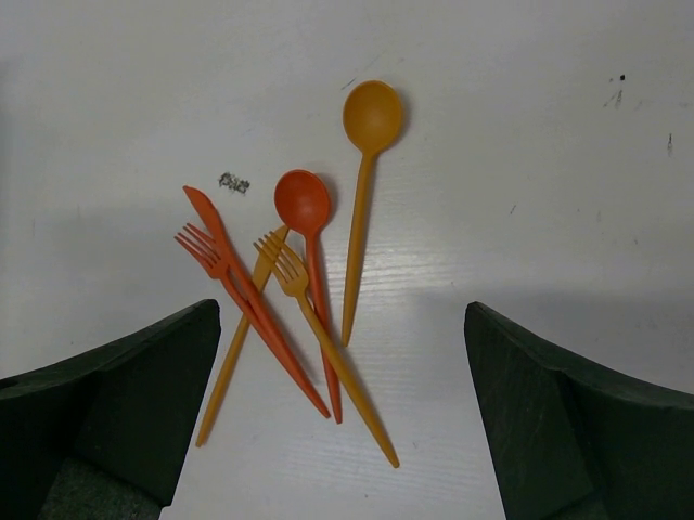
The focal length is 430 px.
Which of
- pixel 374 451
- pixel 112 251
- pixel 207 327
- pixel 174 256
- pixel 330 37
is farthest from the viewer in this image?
pixel 112 251

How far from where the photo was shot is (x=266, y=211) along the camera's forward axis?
318mm

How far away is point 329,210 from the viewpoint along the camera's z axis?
11.50 inches

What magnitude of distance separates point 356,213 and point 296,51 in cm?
13.4

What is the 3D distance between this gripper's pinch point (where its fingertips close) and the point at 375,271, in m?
0.14

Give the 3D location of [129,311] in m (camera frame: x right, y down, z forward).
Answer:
(-0.196, 0.047, 0.364)

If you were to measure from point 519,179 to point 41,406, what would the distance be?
250 millimetres

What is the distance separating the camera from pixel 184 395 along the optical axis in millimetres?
121

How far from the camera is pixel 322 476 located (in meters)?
0.29

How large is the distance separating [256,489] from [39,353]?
0.851 feet

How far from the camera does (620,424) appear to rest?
0.199 ft

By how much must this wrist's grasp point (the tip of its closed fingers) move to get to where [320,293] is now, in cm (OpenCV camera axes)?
(-1.9, 0.6, 14.5)

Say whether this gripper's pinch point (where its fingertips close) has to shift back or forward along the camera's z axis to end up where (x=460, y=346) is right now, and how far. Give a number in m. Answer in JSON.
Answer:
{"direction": "forward", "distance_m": 0.116}

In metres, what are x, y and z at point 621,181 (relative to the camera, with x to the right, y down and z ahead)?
(0.148, -0.042, 0.236)

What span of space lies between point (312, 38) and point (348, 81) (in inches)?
1.84

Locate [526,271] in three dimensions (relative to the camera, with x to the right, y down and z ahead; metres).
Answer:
(0.101, 0.009, 0.252)

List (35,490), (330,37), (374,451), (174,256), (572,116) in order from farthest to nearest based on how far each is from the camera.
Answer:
(174,256), (330,37), (374,451), (572,116), (35,490)

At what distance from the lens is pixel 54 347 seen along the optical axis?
396mm

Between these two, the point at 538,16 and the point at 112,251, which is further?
the point at 112,251

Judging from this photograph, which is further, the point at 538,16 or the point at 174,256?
the point at 174,256

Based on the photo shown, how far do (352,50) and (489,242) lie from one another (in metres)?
0.16

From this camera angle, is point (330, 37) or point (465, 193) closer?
point (465, 193)

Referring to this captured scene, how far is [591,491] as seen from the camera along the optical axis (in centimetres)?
6.9

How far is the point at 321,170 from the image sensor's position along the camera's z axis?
11.93 inches

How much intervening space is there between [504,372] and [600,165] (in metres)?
0.18

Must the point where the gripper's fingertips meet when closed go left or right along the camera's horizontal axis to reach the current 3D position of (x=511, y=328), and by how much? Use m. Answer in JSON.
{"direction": "right", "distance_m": 0.047}

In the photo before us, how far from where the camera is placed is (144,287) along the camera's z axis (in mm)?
359
